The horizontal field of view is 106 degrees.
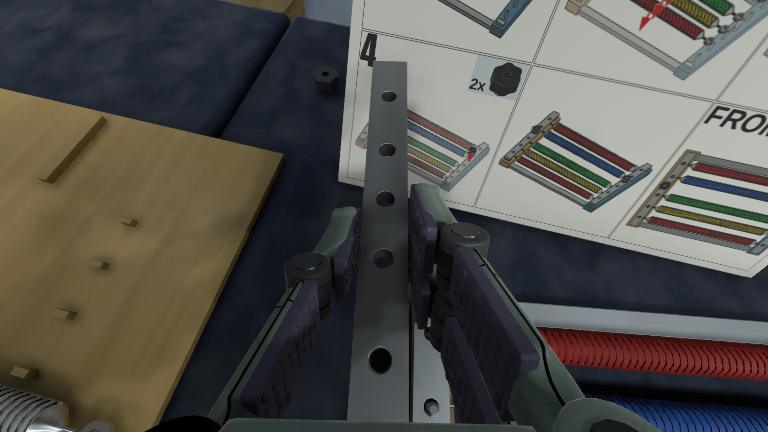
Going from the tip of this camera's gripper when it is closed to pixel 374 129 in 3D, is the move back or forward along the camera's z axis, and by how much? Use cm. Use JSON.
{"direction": "forward", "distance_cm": 4.6}

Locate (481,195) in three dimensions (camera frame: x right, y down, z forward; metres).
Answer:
(0.096, -0.020, 0.286)

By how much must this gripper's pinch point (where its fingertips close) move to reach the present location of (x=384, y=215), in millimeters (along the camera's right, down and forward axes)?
(0, -12, 20)

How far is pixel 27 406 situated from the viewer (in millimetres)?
193

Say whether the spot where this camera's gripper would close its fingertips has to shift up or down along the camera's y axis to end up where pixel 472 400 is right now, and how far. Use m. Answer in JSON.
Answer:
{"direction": "down", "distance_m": 0.033}

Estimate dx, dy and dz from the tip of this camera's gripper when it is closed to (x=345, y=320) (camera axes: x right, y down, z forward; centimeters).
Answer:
(-3.4, 7.9, 12.3)

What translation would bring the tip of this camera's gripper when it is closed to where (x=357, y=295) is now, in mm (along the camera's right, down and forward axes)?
(-12, 25, 2)

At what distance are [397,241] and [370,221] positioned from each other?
0.017 m

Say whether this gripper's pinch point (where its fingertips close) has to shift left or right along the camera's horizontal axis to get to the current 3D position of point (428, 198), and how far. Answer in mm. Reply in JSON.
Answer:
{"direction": "right", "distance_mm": 18}

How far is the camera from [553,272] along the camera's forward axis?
0.281 metres

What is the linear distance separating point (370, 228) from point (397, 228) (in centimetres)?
1.4

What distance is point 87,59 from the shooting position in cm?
37.0

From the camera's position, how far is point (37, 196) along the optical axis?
278mm

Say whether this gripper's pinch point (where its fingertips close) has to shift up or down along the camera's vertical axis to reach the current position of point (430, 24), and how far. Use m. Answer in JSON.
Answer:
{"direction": "up", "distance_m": 0.155}

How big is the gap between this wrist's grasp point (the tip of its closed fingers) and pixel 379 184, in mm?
41

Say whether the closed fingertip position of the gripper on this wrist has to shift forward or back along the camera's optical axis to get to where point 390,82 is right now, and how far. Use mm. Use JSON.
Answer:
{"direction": "forward", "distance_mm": 65}

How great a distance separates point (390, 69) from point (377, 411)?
0.198 m

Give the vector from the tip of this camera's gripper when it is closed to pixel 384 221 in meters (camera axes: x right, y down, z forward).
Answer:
(0.000, -0.009, 0.019)

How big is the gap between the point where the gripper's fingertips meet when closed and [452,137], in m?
0.166

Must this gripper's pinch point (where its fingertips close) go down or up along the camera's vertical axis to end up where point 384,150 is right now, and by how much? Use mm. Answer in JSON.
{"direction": "up", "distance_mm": 52}
